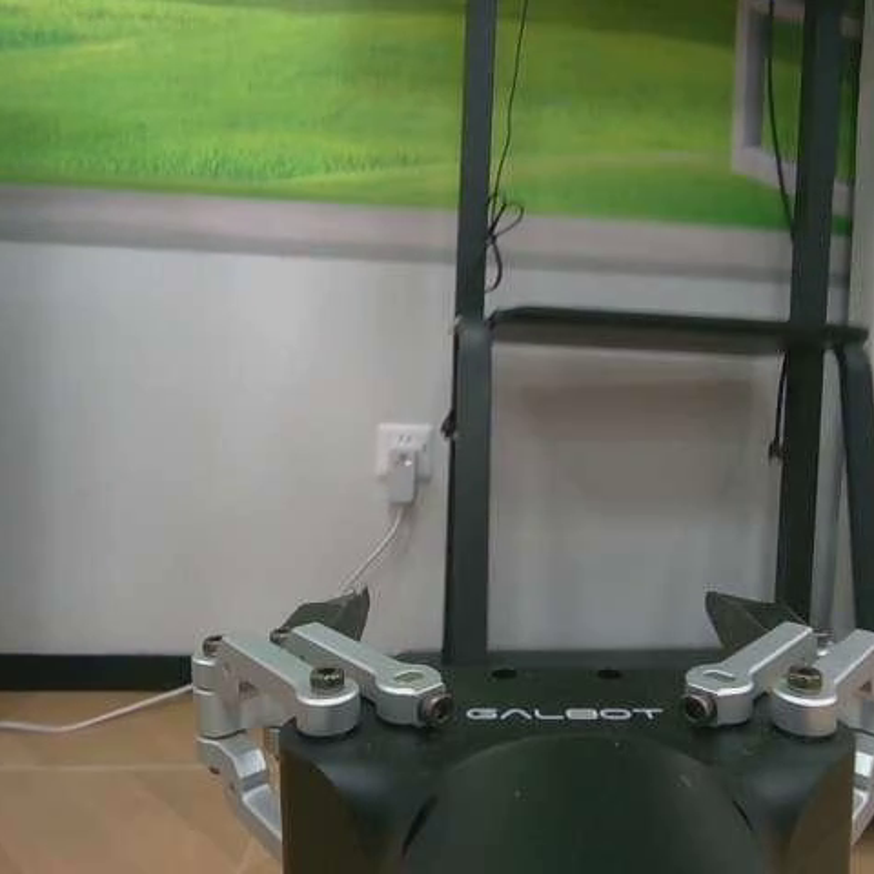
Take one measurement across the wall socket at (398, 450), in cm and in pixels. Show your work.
Physical size: about 7.3 cm
Endpoints: (377, 450), (430, 452)
Apparent size = sqrt((430 - 377)^2 + (452 - 450)^2) = 53 px
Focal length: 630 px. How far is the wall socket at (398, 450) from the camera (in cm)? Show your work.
Depth = focal length * physical size / apparent size = 630 * 7.3 / 53 = 86.8 cm
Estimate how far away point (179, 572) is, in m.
0.855
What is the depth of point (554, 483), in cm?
89.4
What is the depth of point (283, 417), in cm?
85.8
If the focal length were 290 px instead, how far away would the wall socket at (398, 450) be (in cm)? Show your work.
Depth = focal length * physical size / apparent size = 290 * 7.3 / 53 = 39.9 cm
